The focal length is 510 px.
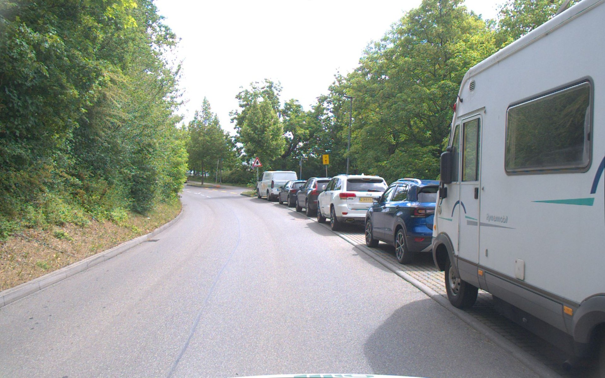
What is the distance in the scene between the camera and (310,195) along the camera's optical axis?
22100 mm

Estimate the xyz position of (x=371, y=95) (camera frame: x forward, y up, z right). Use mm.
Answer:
(28306, 4779, 3560)

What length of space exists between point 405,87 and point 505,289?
23306mm

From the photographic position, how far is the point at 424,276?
8.29m

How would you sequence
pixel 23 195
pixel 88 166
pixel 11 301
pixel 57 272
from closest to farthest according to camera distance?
pixel 11 301
pixel 57 272
pixel 23 195
pixel 88 166

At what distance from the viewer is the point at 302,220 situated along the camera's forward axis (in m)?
21.0

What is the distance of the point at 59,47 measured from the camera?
756 cm

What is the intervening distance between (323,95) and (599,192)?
5889cm

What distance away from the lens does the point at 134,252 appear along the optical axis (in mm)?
12032

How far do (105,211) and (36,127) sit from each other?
4064 millimetres

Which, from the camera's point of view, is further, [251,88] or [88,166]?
[251,88]

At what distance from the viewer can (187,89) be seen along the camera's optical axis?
17982 mm

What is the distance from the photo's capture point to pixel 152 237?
1488cm

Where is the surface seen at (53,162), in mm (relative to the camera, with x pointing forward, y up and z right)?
(11394, 507, -5683)

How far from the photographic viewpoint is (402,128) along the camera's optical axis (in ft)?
91.1

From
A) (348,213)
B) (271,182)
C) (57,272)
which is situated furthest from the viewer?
(271,182)

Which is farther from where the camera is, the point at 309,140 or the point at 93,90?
the point at 309,140

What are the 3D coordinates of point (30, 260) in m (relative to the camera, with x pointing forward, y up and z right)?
(8.34, -1.16, -4.54)

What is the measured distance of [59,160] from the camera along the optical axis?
11575mm

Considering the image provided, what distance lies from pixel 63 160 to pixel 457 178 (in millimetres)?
9745

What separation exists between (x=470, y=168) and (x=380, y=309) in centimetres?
200

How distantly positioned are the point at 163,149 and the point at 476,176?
1580cm

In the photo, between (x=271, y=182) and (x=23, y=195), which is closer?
(x=23, y=195)
